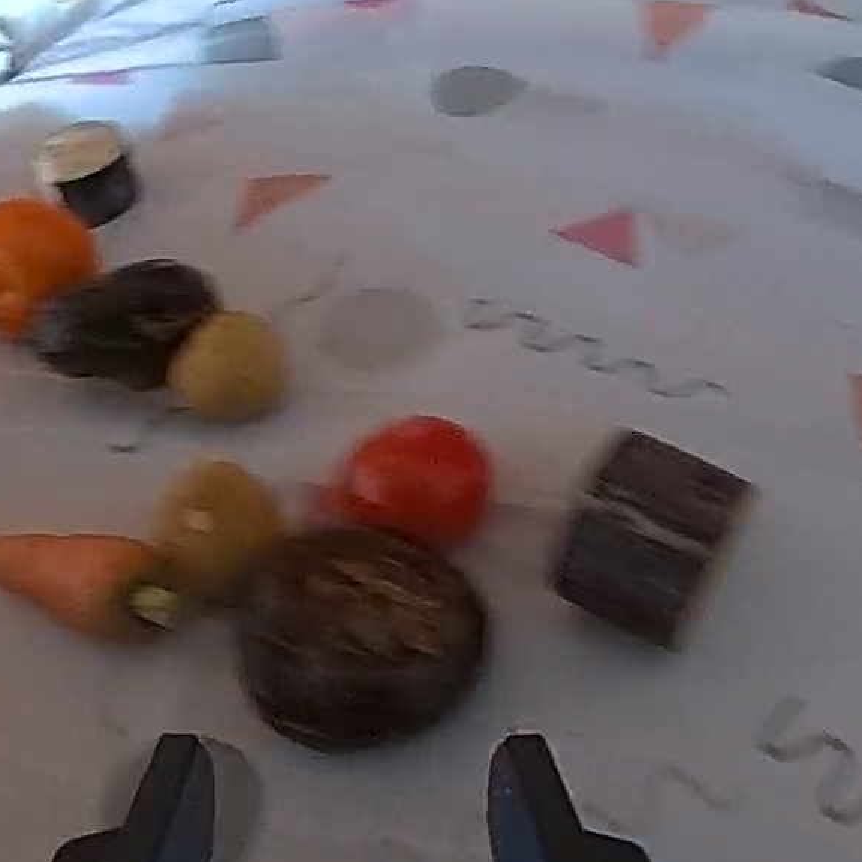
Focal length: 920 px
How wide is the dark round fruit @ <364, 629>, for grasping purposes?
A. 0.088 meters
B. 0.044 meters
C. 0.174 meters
B.
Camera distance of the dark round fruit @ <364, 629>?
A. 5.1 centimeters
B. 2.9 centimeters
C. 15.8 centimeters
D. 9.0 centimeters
C.
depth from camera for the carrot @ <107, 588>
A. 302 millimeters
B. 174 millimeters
B.
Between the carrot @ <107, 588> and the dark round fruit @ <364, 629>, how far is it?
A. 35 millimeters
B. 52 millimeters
B.
